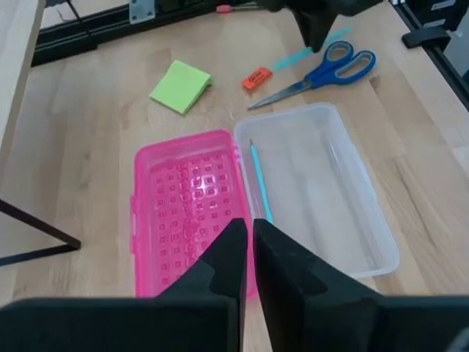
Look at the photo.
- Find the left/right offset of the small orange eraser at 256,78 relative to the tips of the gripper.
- Just about 0.041 metres right.
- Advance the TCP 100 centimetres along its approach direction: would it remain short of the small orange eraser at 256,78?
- No
